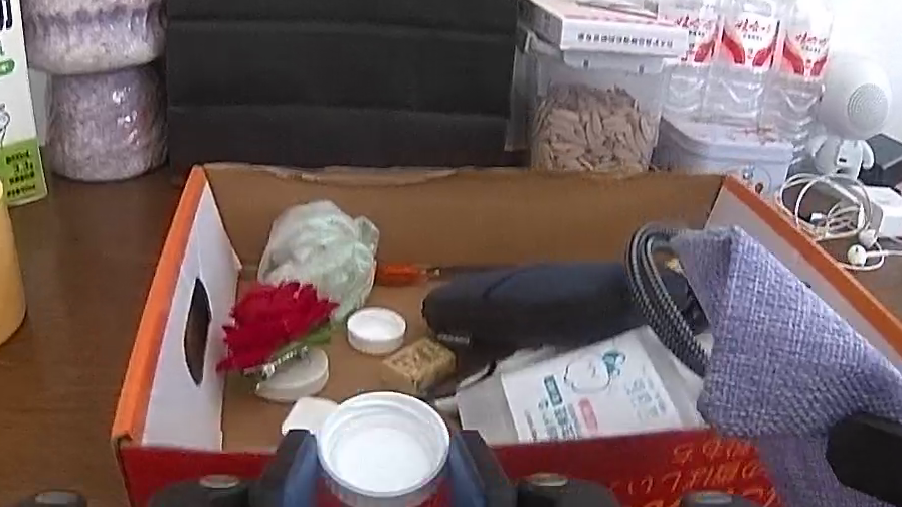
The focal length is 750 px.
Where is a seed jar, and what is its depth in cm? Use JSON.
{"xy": [590, 117], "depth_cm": 54.2}
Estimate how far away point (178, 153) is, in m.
0.557
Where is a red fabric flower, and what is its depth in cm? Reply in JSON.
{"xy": [275, 319], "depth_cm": 32.8}
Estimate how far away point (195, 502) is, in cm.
9.2
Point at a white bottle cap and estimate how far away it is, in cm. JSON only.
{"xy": [381, 450], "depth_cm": 14.4}
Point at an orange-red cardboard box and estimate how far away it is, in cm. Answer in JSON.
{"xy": [228, 459], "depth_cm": 21.5}
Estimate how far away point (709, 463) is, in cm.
24.2
